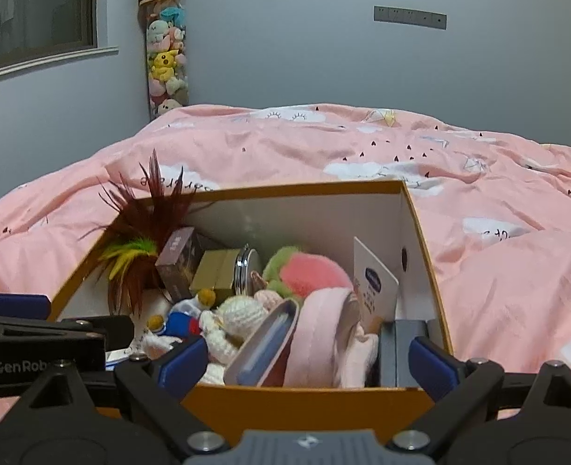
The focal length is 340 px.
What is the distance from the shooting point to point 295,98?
206.5 centimetres

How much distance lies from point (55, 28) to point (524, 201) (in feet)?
7.155

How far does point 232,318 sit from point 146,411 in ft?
0.592

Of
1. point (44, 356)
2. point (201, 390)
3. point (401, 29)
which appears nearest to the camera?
point (44, 356)

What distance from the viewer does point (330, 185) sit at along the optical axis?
0.325 metres

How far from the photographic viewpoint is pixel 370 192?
12.66 inches

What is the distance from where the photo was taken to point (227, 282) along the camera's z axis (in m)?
0.316

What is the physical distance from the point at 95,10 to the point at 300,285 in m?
2.177

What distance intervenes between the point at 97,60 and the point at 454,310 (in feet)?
6.796

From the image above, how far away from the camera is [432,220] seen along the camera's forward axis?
499 mm

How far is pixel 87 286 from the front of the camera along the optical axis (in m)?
0.288

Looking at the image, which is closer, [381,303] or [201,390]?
[201,390]

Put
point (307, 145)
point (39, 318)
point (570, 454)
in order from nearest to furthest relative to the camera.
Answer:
point (570, 454) < point (39, 318) < point (307, 145)

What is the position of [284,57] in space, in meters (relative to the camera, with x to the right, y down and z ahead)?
(-0.022, -1.073, 1.958)

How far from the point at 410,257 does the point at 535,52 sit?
84.72 inches

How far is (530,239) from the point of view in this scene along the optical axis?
1.143 feet

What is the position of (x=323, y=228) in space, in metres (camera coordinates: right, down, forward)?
(0.038, -0.004, 0.352)

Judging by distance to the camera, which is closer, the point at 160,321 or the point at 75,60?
the point at 160,321

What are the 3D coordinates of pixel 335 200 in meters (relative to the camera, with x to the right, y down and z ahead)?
(0.047, -0.031, 0.332)

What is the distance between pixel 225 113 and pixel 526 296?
1133 millimetres

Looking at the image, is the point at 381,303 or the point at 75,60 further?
the point at 75,60

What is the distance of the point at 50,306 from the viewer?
20.4cm

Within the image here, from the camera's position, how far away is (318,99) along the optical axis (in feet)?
6.671
